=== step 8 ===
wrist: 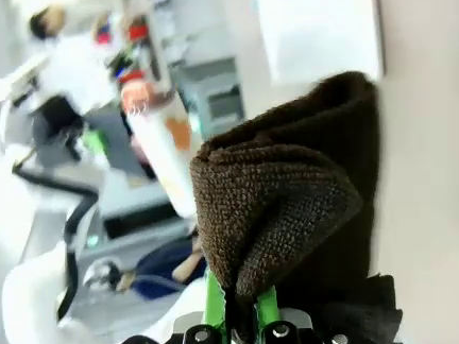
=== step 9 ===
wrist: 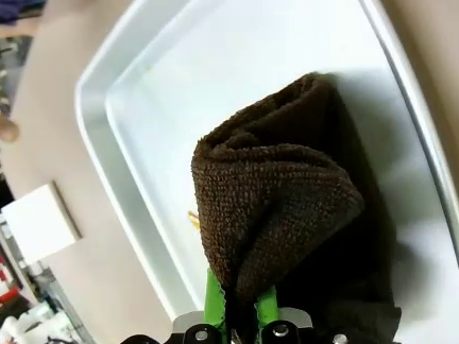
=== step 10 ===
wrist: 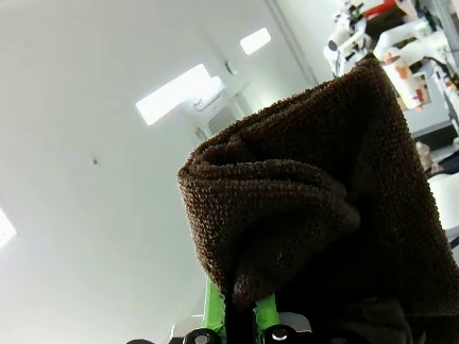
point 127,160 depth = 2.296 m
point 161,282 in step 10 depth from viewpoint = 2.212 m
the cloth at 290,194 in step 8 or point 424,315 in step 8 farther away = point 424,315 in step 8
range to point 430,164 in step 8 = 0.332 m
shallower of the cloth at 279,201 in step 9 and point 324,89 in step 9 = the cloth at 279,201 in step 9
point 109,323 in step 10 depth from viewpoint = 1.829 m
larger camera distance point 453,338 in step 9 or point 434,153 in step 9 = point 453,338 in step 9
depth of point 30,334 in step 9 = 2.061 m
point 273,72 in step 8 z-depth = 0.411 m
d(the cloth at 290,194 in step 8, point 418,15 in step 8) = 0.265 m
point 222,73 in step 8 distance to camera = 2.492 m
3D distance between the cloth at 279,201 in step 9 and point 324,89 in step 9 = 0.068 m
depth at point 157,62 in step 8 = 2.021 m
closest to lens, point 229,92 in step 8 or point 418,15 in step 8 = point 418,15 in step 8
